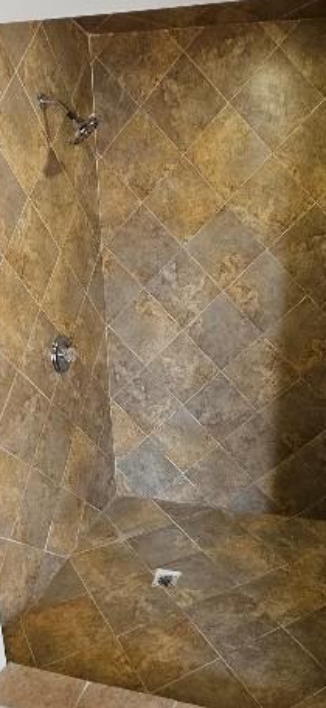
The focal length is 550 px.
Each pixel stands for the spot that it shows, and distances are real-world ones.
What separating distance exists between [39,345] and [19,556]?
0.80 metres

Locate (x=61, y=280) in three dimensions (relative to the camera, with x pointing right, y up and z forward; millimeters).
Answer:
(-402, 289, 2244)

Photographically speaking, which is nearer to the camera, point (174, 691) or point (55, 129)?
point (174, 691)

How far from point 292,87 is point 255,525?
6.21 feet

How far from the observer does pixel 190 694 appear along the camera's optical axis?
65.7 inches

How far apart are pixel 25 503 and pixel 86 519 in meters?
0.53

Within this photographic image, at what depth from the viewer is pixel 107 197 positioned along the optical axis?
2520 millimetres

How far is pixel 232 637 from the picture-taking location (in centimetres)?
190

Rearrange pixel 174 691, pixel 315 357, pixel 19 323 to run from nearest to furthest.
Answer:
pixel 174 691, pixel 19 323, pixel 315 357

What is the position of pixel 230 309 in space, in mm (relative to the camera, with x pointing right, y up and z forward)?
(302, 191, 2422)

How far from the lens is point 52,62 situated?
6.95ft

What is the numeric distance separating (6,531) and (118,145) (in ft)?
5.41

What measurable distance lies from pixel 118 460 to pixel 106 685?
48.4 inches

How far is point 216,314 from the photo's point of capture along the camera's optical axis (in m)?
2.45

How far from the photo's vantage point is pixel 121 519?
104 inches

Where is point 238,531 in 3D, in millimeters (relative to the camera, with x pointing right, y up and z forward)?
(355, -842, 2509)

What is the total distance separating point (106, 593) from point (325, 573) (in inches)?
35.9

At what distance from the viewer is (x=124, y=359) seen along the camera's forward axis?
8.70 feet

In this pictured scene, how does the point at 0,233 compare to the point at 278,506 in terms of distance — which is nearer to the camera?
the point at 0,233

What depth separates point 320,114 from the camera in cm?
213

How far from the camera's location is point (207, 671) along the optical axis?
5.77ft

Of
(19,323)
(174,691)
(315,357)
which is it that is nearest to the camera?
(174,691)

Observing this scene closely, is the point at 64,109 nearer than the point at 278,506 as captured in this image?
Yes
